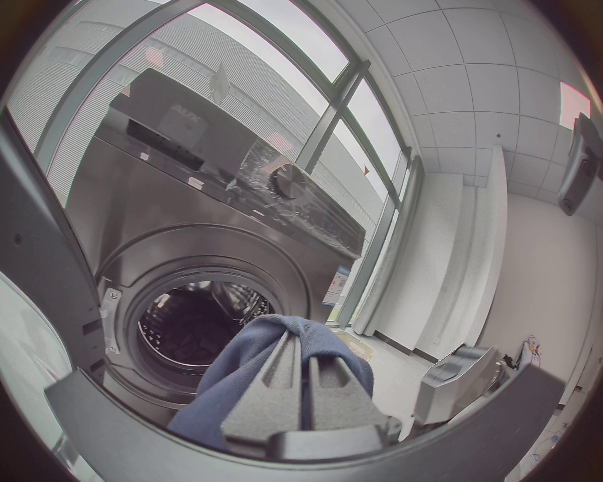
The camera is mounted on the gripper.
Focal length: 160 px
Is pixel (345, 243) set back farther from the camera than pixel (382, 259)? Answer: nope
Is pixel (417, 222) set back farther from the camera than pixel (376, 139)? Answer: yep
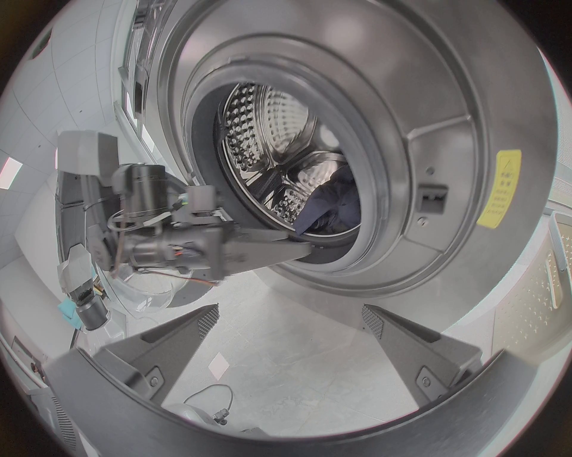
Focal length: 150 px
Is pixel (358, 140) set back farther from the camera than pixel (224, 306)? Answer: nope
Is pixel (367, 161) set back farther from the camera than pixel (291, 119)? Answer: nope
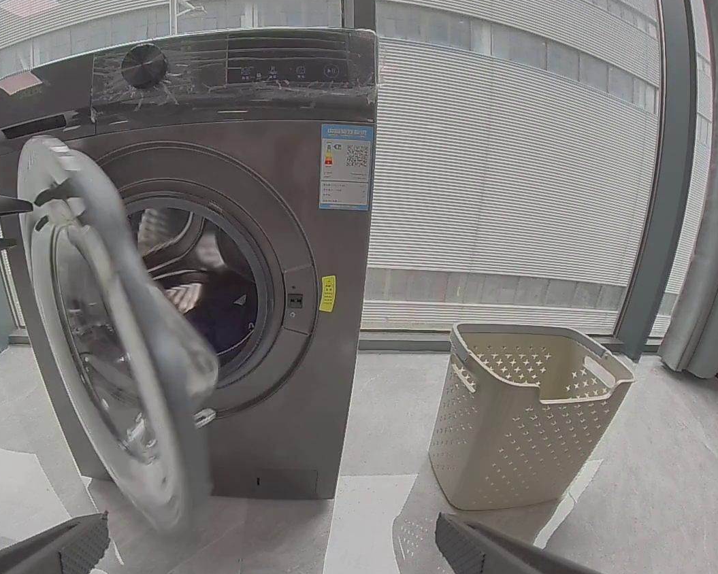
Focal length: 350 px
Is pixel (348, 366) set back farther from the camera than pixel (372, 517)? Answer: nope
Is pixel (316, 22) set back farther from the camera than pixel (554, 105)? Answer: nope
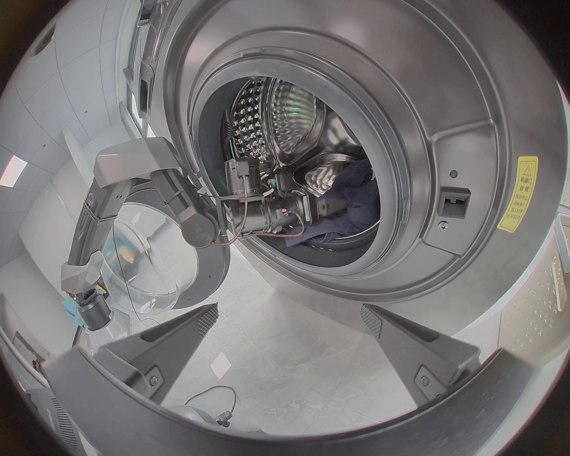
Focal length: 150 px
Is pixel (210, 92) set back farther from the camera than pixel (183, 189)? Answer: nope
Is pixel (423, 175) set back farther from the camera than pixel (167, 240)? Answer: nope
